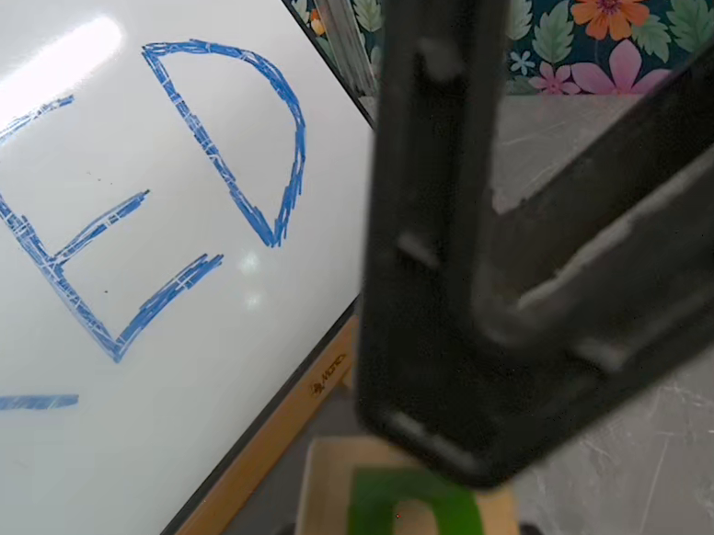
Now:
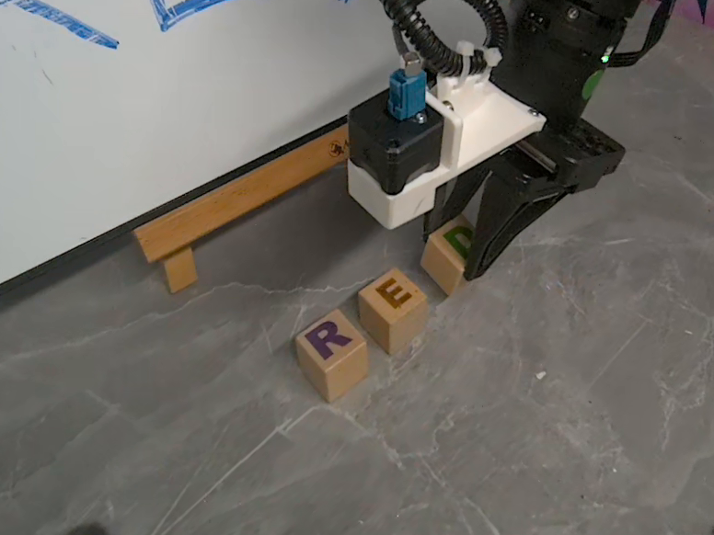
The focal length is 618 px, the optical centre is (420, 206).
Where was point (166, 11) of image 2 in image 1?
[115, 342]
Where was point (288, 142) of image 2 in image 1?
[270, 398]
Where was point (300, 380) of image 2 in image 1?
out of view
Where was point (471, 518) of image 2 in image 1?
out of view
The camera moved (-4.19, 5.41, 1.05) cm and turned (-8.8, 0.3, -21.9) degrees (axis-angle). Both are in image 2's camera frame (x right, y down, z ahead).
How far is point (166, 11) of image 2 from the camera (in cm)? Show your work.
In image 1: (115, 342)
Lens distortion: small, but non-square pixels can throw off triangulation
Depth by eye ≈ 36.5 cm
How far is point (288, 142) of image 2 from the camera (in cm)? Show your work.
In image 1: (270, 398)
Lens distortion: small, but non-square pixels can throw off triangulation
Depth by eye ≈ 43.2 cm
